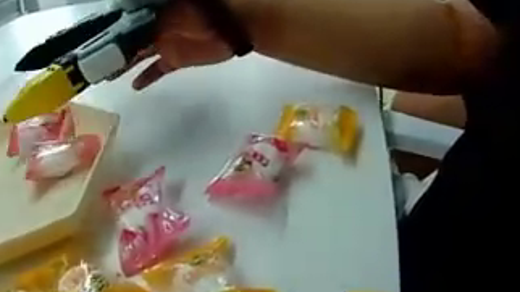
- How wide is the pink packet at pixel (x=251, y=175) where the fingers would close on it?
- My estimate is 3.8 cm.
